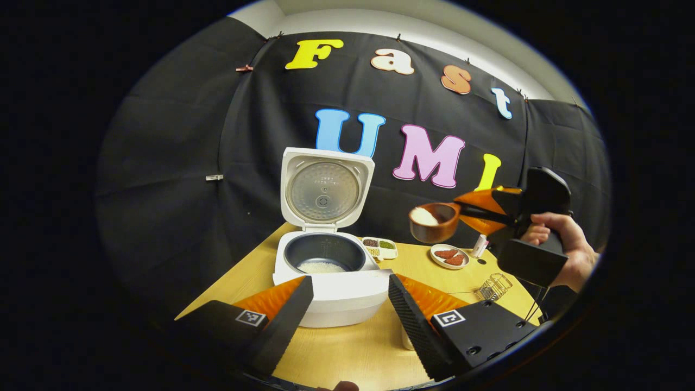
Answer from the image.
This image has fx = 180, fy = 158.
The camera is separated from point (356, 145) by 30.2 in.
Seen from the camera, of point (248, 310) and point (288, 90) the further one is point (288, 90).
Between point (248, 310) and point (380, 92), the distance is 36.8 in.
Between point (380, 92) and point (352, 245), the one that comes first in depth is point (352, 245).
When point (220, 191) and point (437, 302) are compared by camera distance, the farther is point (220, 191).
